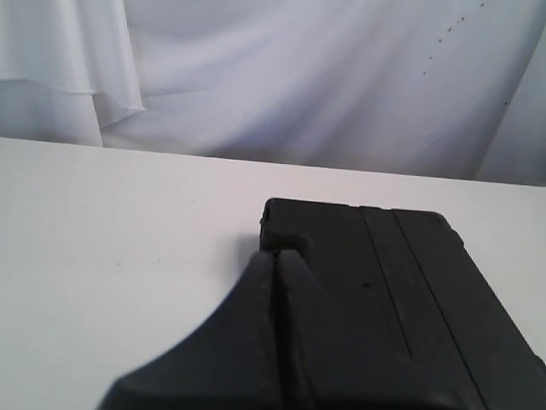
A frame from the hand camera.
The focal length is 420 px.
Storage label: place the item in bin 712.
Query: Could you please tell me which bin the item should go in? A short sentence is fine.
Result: The item should go in bin 712.
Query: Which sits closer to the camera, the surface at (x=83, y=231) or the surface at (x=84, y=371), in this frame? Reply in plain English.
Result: The surface at (x=84, y=371) is in front.
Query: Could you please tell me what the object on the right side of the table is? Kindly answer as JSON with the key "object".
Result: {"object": "a black, case-like object with two grooves across its top"}
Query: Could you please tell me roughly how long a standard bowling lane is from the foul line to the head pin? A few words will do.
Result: About 18 metres (60 feet)
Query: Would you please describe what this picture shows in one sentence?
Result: A dark gripper is in front of a black, case-like object with grooves on a white table, with pale fabric hanging behind it.
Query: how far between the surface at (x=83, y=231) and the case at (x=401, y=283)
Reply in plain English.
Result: 367 mm or so.
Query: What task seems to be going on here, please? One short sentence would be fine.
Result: The gripper seems to be reaching for or handling a black case-like object on a table.
